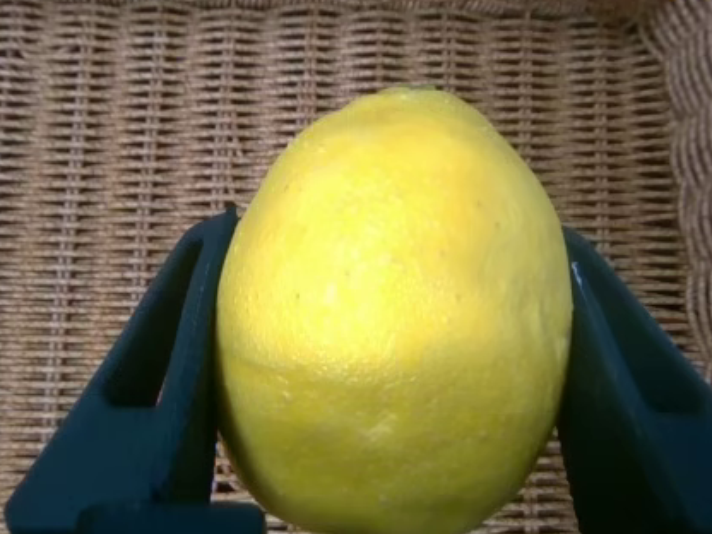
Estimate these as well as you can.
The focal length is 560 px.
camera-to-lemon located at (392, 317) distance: 83 mm
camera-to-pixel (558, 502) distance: 200 mm
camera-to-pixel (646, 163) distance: 227 mm
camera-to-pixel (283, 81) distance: 218 mm
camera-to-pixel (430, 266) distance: 85 mm
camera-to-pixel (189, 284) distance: 108 mm
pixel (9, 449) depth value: 190 mm
